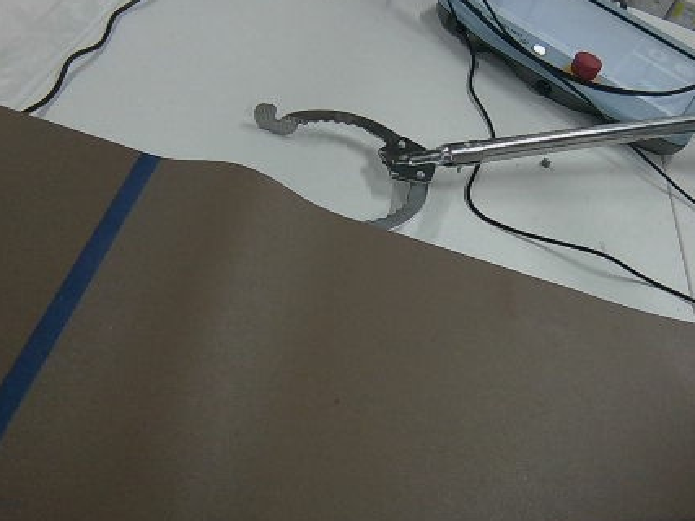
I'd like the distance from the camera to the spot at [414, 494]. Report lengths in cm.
30.5
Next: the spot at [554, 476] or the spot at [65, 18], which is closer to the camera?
spot at [554, 476]
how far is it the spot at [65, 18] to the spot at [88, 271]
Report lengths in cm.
37.8
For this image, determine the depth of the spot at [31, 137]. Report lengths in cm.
38.7
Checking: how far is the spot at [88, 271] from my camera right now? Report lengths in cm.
34.1
